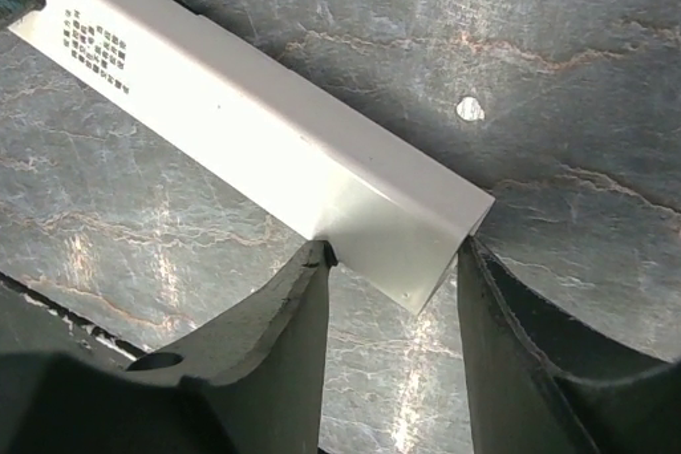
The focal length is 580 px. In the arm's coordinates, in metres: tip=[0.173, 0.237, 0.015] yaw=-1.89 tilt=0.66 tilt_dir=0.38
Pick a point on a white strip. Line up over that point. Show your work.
White strip: at (333, 174)
Spot straight below the gripper: (394, 248)
Gap right in the image ~ -0.010 m
Gap up in the image ~ 0.022 m
Image right, in the arm's axes = (cos(yaw), sin(yaw)) = (cos(-1.89), sin(-1.89)) = (-0.314, -0.949)
Image up, in the arm's axes = (-sin(yaw), cos(yaw)) = (0.949, -0.314)
Move = gap right * image right + gap up * image up = -0.010 * (-0.314, -0.949) + 0.022 * (0.949, -0.314) = (0.024, 0.003) m
New position = tip + move = (0.173, 0.237) + (0.024, 0.003) = (0.197, 0.240) m
Distance to move = sqrt(0.024**2 + 0.003**2) = 0.024 m
Lined up already (within 0.02 m)? 0.024 >= 0.02, so no
